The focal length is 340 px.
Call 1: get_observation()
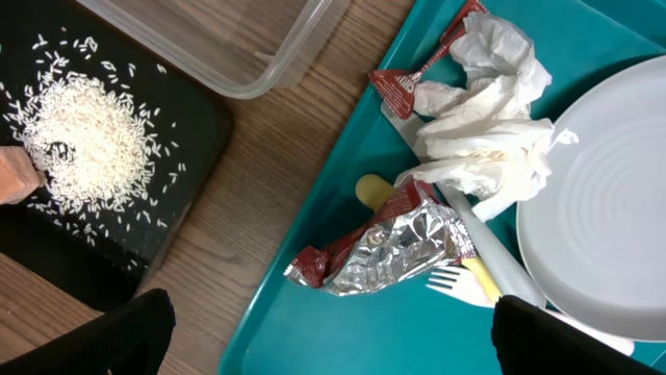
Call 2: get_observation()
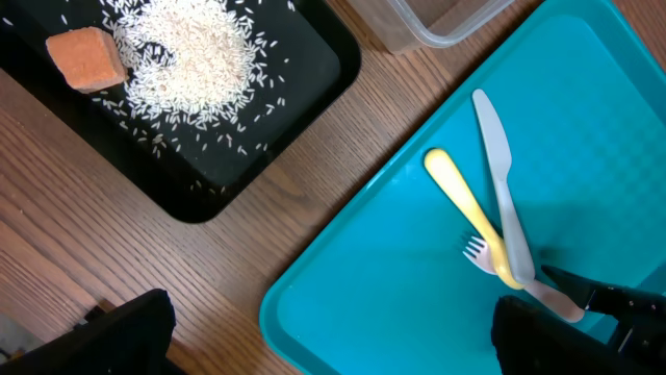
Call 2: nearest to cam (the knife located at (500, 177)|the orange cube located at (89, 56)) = orange cube
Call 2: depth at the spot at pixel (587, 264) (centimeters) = 34
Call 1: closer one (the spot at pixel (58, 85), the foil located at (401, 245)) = foil located at (401, 245)
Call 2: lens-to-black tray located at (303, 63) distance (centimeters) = 27
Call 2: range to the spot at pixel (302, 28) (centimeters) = 27
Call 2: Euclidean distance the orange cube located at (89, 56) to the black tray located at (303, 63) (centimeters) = 15
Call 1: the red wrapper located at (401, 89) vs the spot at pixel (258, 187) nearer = red wrapper located at (401, 89)
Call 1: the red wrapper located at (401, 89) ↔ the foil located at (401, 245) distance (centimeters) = 9
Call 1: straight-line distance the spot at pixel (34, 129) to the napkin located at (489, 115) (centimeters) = 34
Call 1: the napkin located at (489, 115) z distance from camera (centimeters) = 19
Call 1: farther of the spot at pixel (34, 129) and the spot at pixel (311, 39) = spot at pixel (34, 129)
